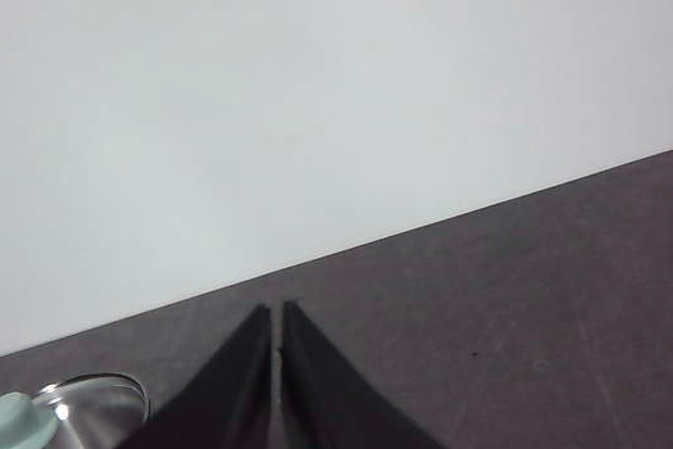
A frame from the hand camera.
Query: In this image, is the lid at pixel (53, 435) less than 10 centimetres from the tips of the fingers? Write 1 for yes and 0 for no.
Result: 0
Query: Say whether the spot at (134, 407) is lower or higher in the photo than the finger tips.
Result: lower
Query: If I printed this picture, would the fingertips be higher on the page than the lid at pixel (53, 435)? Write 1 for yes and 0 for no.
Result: 1
